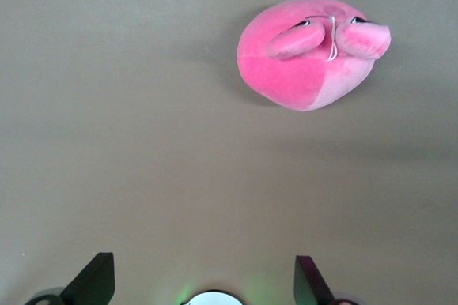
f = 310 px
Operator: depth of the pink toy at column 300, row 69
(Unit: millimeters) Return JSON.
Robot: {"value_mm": 353}
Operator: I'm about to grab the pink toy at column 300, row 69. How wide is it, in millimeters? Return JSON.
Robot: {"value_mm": 160}
